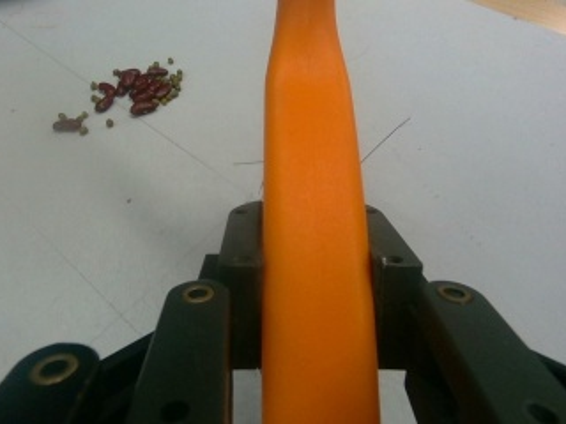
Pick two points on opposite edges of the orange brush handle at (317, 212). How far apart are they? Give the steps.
Actual size ≈ 2.2 cm
Endpoints: (264, 212), (365, 212)
Apparent size = 365 − 264 = 101 px
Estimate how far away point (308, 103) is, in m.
0.098
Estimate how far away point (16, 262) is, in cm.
19.5
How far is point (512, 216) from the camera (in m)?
0.217
